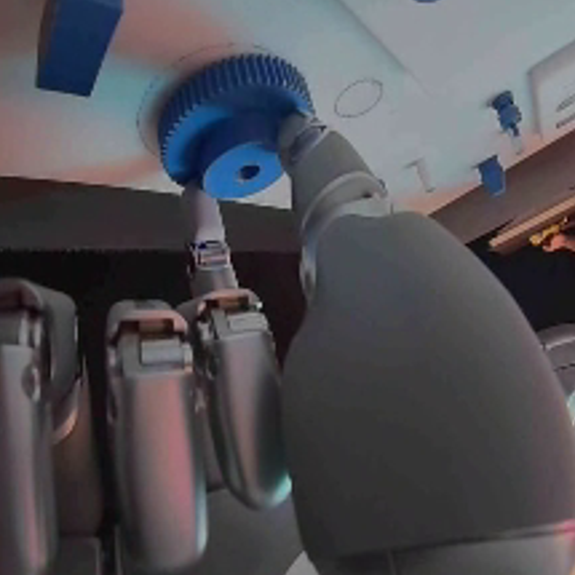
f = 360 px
Q1. Distance of pixel <405, 86> from the lens?
A1. 14.8 cm.

Q2. i need the depth for pixel <421, 148>
A2. 21.2 cm.

Q3. Camera-wise, pixel <268, 209> or pixel <49, 244>, which is closer?
A3. Pixel <49, 244>.

Q4. How far from the camera would you say pixel <509, 57> is?
A4. 14.2 cm.

